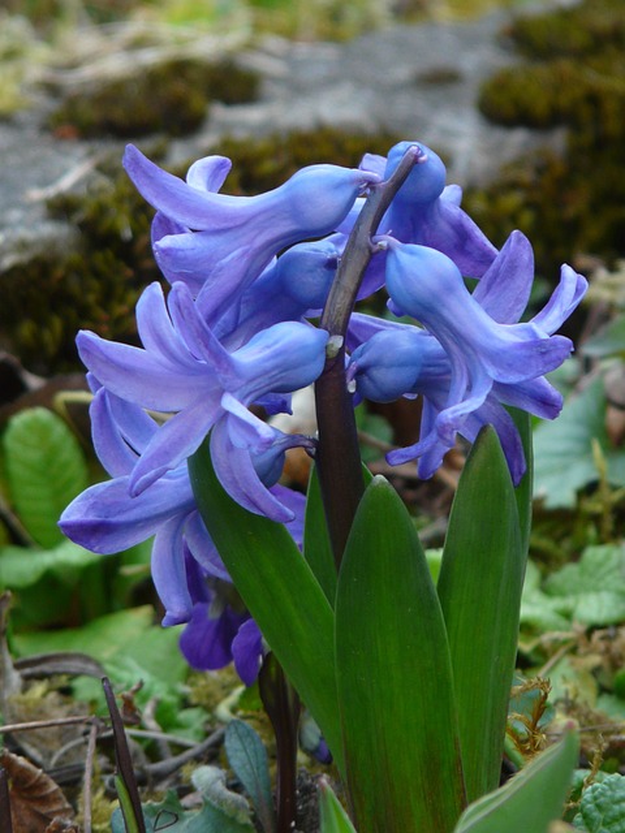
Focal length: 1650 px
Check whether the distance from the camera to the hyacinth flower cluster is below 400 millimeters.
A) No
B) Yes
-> B) Yes
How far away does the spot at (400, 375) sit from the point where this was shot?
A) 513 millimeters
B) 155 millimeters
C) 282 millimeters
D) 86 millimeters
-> C) 282 millimeters
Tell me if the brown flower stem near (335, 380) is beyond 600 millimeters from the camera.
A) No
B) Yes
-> A) No
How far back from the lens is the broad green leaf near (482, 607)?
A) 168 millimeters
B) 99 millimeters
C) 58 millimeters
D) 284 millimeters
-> D) 284 millimeters
